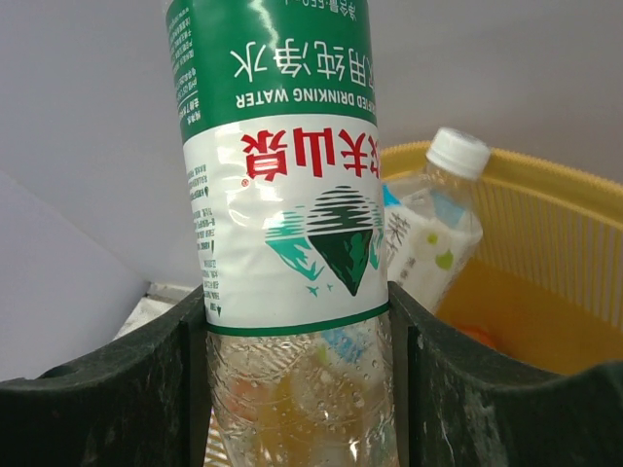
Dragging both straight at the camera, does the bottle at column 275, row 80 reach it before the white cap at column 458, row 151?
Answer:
yes
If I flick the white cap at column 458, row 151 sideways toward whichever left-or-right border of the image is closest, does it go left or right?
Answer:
right
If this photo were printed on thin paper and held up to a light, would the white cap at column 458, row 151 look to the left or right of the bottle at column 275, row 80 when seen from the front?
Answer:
right
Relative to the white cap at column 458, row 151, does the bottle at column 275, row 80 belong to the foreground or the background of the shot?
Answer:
the foreground
